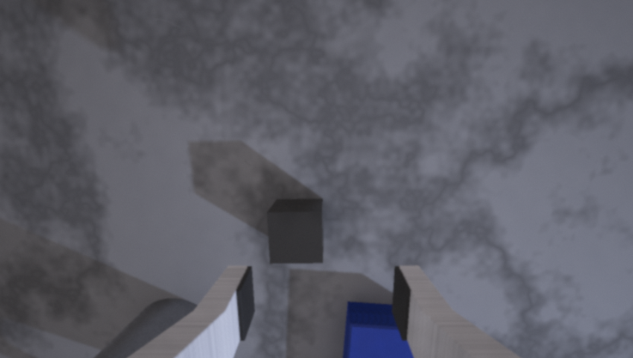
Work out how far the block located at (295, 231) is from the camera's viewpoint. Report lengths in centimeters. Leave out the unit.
18.2
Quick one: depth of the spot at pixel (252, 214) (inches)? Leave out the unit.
8.6
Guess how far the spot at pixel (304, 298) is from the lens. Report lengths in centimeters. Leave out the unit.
22.8
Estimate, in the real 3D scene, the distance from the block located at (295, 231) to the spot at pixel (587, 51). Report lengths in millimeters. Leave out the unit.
228
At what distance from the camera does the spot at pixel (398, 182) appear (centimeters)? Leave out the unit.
20.9
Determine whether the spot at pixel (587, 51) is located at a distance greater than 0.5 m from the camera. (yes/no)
No
